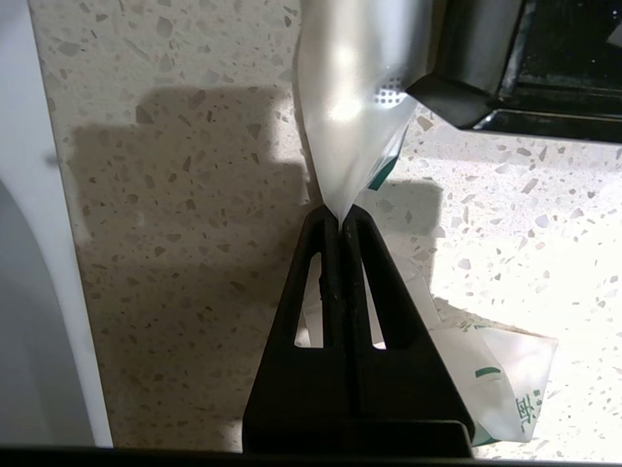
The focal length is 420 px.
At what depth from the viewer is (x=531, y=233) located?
14.2 centimetres

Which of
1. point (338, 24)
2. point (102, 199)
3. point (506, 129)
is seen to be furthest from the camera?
point (102, 199)

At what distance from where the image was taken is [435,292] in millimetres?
151

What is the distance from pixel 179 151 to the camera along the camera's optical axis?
0.412 feet

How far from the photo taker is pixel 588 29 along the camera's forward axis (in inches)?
4.19

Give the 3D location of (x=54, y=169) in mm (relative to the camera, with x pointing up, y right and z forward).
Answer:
(20, -79, 128)

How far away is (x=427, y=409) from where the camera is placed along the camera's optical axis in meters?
0.07

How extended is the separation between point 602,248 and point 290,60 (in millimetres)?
121

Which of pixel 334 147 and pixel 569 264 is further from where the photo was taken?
pixel 569 264

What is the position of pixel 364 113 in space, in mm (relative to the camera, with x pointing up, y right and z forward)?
(34, 15, 119)

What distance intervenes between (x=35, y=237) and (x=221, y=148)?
0.07m

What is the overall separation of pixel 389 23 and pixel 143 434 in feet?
0.59

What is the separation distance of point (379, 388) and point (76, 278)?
12.1cm

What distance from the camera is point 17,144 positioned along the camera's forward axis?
12.5 centimetres

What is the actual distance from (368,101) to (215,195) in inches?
2.12

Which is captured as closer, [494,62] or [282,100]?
[494,62]

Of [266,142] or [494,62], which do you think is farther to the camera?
[266,142]

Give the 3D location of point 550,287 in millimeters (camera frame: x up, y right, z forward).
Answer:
(-19, 85, 151)

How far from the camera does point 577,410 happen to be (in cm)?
17.8

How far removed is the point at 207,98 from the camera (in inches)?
4.71

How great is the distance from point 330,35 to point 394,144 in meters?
0.04

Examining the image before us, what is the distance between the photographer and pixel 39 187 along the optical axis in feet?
0.43

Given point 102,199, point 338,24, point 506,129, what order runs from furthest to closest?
1. point 102,199
2. point 338,24
3. point 506,129
